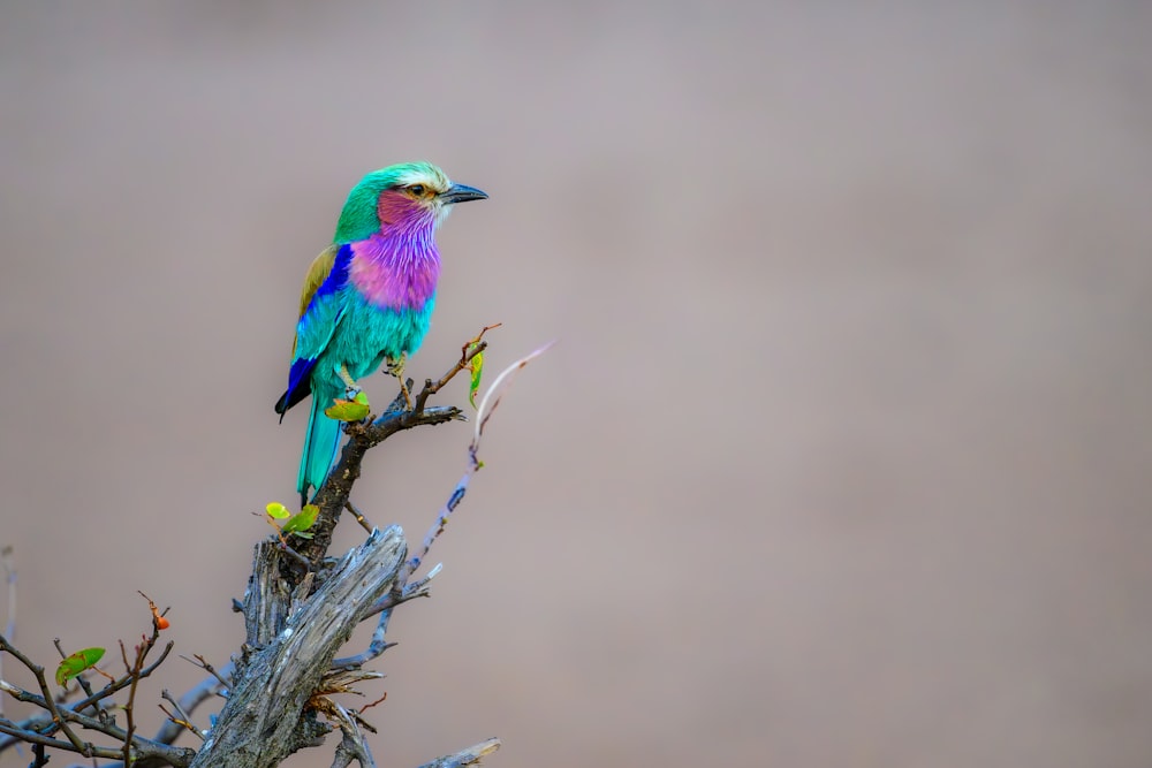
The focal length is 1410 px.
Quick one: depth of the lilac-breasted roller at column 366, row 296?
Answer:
111.3 centimeters
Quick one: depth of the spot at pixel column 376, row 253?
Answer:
113.0 centimeters
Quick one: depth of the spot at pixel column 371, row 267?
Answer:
112.5 centimeters
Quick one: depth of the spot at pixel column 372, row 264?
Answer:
112.6 centimeters
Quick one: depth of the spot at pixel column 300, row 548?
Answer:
101.7 centimeters
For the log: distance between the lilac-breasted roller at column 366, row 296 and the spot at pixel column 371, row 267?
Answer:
2.7 centimeters
